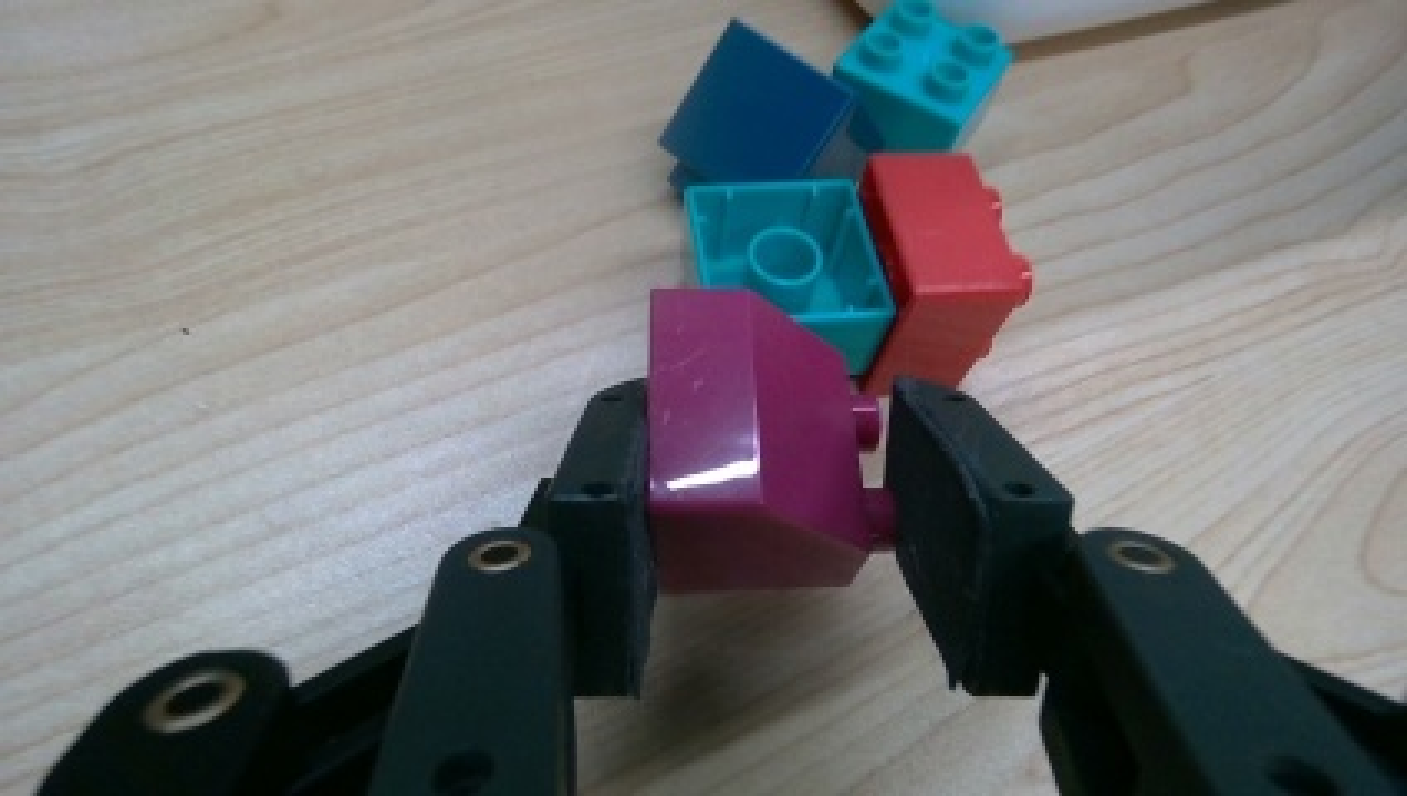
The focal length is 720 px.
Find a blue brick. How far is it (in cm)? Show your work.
Pixel: (924, 64)
Endpoints: (854, 44), (980, 111)
Apparent span = √((980 − 854)² + (111 − 44)²) = 143 px
Actual span ≈ 3.1 cm
Depth = focal length × actual span / apparent span = 720 × 3.1 / 143 = 15.6 cm
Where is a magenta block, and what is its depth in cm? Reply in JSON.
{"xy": [768, 522], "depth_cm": 7.3}
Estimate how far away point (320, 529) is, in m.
0.118
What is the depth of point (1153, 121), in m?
0.187
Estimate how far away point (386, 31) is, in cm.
18.1
